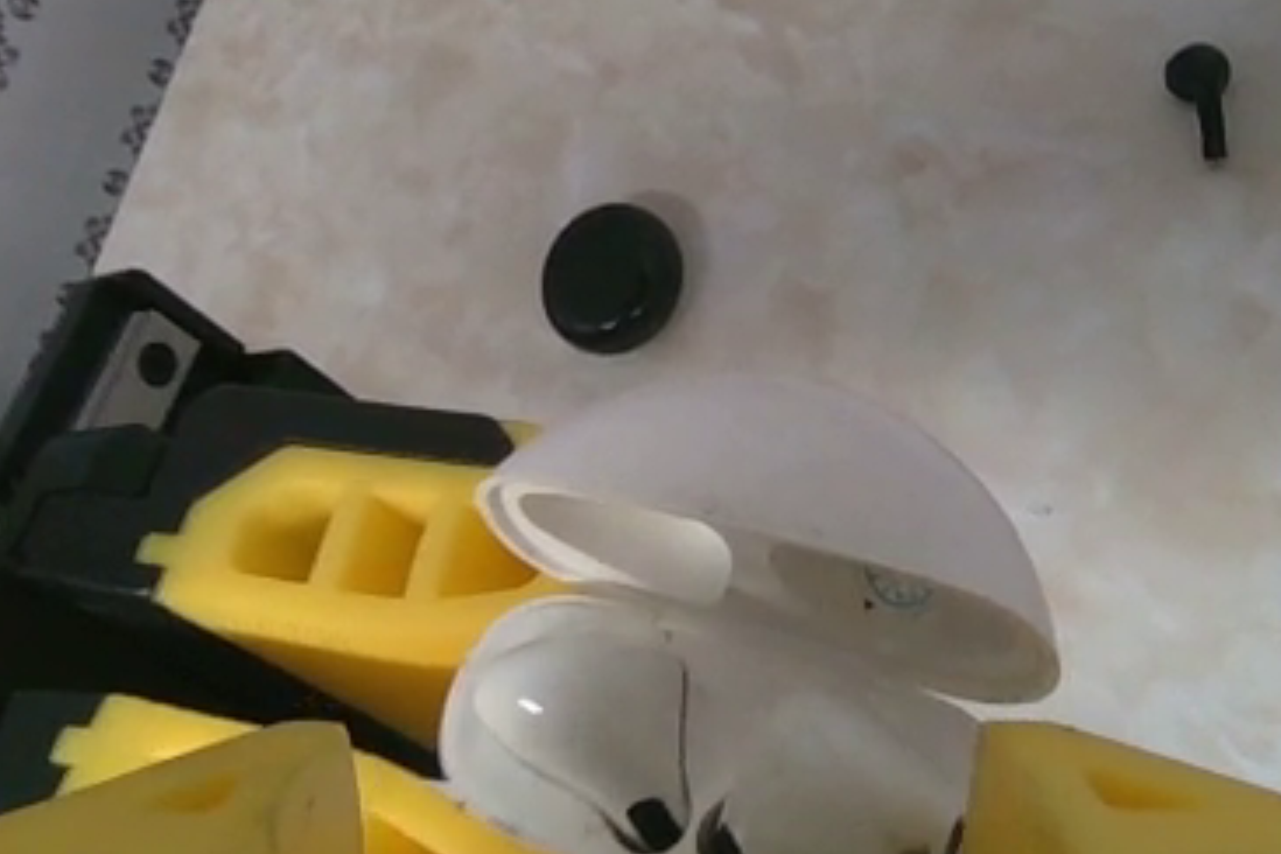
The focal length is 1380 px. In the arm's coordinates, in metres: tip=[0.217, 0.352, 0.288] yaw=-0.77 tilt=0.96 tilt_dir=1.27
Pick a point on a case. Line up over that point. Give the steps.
Case: pixel (743, 764)
Going straight down, the gripper lands at: (751, 790)
Gap right in the image ≈ -0.001 m
Gap up in the image ≈ 0.002 m
Image right, in the arm's axes = (cos(yaw), sin(yaw)) = (cos(-0.77), sin(-0.77)) = (0.718, -0.696)
Image up, in the arm's axes = (-sin(yaw), cos(yaw)) = (0.696, 0.718)
Move = gap right × image right + gap up × image up = -0.001 × (0.718, -0.696) + 0.002 × (0.696, 0.718) = (0.001, 0.002) m
Goal = tip + move = (0.217, 0.352) + (0.001, 0.002) = (0.218, 0.354) m
Length of the move = √(0.001² + 0.002²) = 0.002 m
Lined up before the move (within 0.02 m)? 0.002 < 0.02, so yes
